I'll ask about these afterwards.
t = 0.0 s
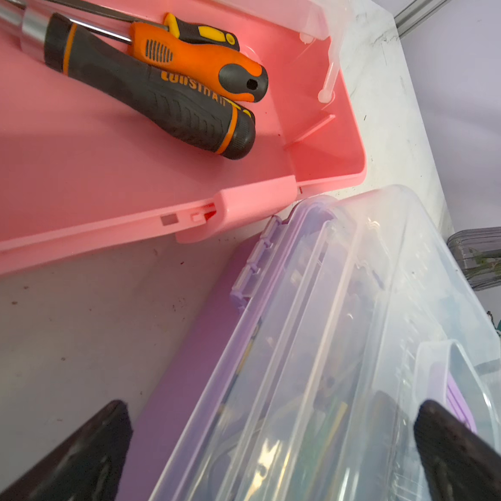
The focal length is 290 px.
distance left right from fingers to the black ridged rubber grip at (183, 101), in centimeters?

5.6 left

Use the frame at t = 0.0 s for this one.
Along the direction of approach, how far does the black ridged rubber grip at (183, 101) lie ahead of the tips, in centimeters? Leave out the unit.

12.6

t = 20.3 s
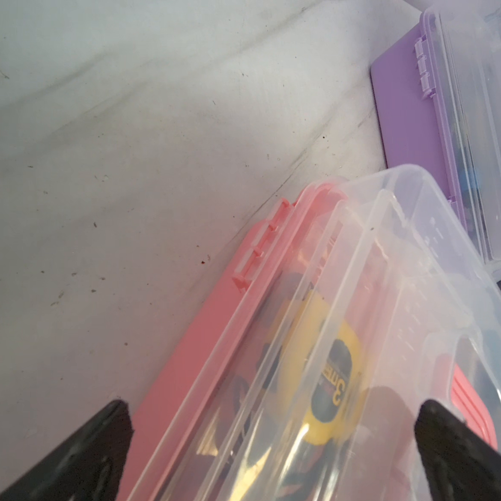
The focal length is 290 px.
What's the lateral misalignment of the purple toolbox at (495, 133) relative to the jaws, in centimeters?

21.3 right

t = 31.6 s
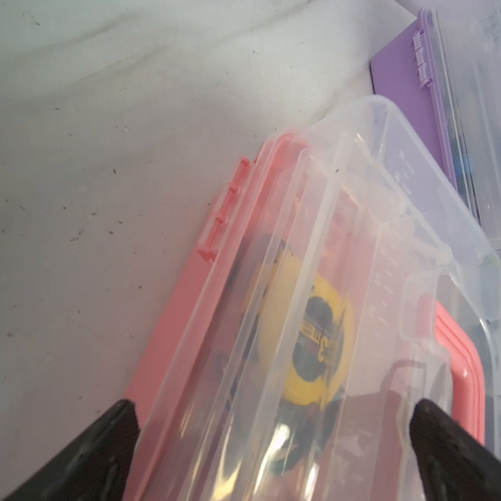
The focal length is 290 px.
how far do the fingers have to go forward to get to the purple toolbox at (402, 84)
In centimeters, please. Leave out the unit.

31.8

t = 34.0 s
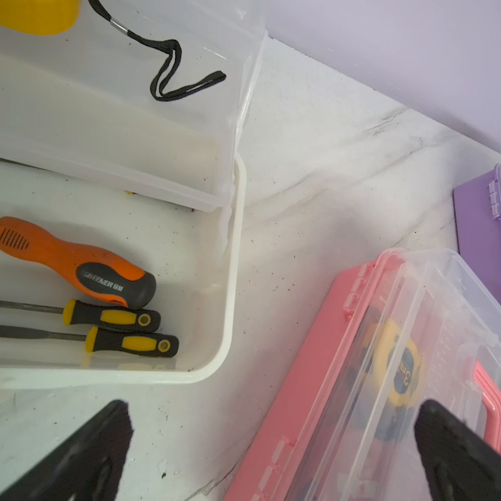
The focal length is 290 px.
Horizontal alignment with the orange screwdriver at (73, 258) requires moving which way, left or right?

left

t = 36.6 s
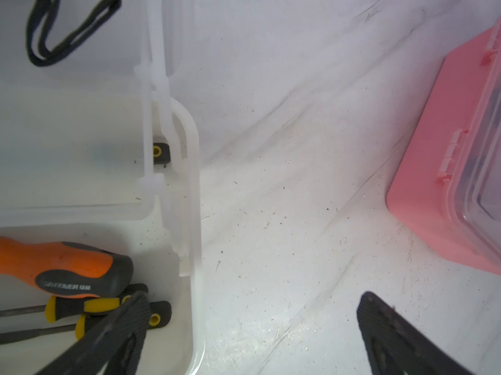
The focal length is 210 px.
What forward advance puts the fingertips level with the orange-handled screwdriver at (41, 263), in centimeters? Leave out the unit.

3.2

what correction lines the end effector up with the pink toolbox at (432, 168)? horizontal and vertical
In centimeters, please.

18.1 right, 0.4 up

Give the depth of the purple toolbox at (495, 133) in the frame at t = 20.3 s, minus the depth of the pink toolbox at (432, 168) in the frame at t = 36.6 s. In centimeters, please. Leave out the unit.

6.4

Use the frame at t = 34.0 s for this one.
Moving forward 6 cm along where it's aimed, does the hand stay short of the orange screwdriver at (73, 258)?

Yes

